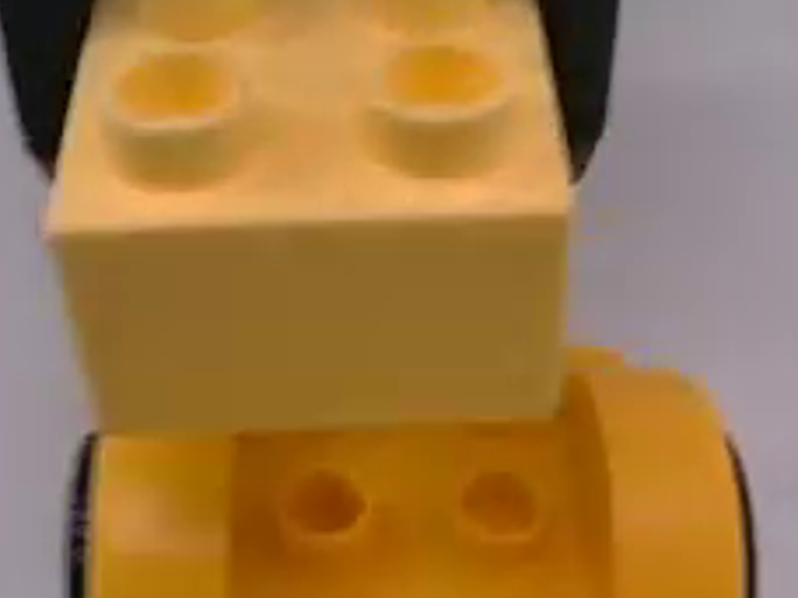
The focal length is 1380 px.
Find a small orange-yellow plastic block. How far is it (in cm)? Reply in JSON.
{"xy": [309, 201], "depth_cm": 8.3}
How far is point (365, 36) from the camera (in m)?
0.095
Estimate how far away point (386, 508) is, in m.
0.119
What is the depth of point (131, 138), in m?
0.083
